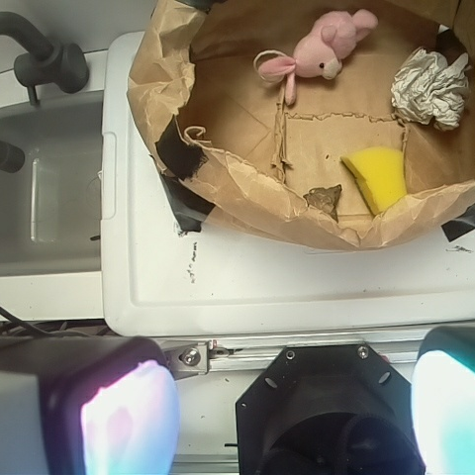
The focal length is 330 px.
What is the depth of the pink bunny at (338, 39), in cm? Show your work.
Real size ≈ 10.5 cm
Edges: (271, 82), (375, 17)
Size in pixels = √((375 - 271)² + (82 - 17)²) = 123 px
Depth = focal length · real size / size in pixels = 330 · 10.5 / 123 = 28.2 cm
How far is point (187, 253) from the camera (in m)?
0.282
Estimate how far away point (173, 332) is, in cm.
27.6
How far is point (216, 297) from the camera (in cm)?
27.8
